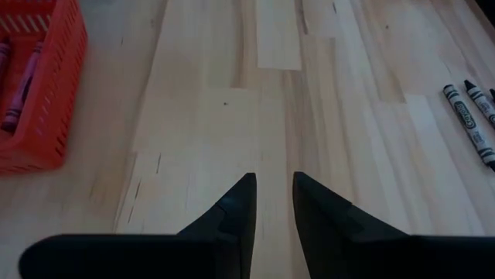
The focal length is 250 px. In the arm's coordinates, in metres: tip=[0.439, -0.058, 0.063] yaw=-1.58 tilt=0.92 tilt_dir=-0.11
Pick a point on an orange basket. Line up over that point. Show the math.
Orange basket: at (33, 18)
Spot straight below the gripper: (254, 220)
Gap right in the picture ≈ -0.181 m
Gap up in the picture ≈ 0.145 m
Picture right, in the arm's axes = (cos(yaw), sin(yaw)) = (cos(-1.58), sin(-1.58)) = (-0.009, -1.000)
Picture up, in the arm's axes = (-sin(yaw), cos(yaw)) = (1.000, -0.009)
Move = gap right * picture right + gap up * picture up = -0.181 * (-0.009, -1.000) + 0.145 * (1.000, -0.009) = (0.147, 0.180) m
New position = tip + move = (0.439, -0.058) + (0.147, 0.180) = (0.586, 0.122) m
Length of the move = sqrt(0.147^2 + 0.180^2) = 0.232 m
Lined up to begin with (within 0.02 m)? 0.232 >= 0.02, so no
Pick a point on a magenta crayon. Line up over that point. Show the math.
Magenta crayon: at (12, 115)
Spot straight below the gripper: (254, 220)
Gap right in the picture ≈ -0.166 m
Gap up in the picture ≈ 0.059 m
Picture right, in the arm's axes = (cos(yaw), sin(yaw)) = (cos(-1.58), sin(-1.58)) = (-0.009, -1.000)
Picture up, in the arm's axes = (-sin(yaw), cos(yaw)) = (1.000, -0.009)
Move = gap right * picture right + gap up * picture up = -0.166 * (-0.009, -1.000) + 0.059 * (1.000, -0.009) = (0.060, 0.165) m
New position = tip + move = (0.439, -0.058) + (0.060, 0.165) = (0.499, 0.107) m
Length of the move = sqrt(0.060^2 + 0.165^2) = 0.176 m
Lined up to begin with (within 0.02 m)? 0.176 >= 0.02, so no
